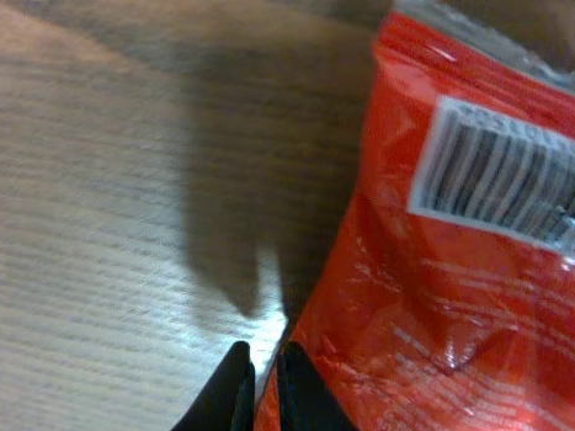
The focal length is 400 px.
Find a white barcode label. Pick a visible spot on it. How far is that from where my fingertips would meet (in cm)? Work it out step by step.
Where the fingertips would meet: at (257, 364), depth ≈ 9.5 cm
White barcode label: at (511, 180), depth ≈ 8.3 cm
Forward = object depth − fingertip depth = 8.3 − 9.5 = -1.2 cm
Right of the fingertips ≈ 5.3 cm
Down from the fingertips ≈ -4.3 cm
Straight-line distance = √(forward² + right² + down²) = √((-1.2)² + 5.3² + (-4.3)²) = 6.9 cm
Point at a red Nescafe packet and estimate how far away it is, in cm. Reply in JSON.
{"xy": [473, 334], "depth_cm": 9.2}
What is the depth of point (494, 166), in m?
0.083
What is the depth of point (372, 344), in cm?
9.6
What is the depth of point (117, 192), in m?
0.103
